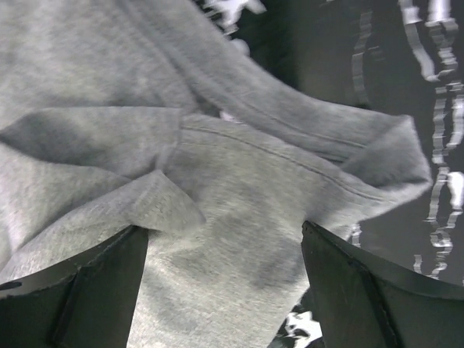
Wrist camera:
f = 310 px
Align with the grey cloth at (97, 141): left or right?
left
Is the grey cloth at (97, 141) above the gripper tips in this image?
yes
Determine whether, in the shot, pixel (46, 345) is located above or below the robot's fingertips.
below
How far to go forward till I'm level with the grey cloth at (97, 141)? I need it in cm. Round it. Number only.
2
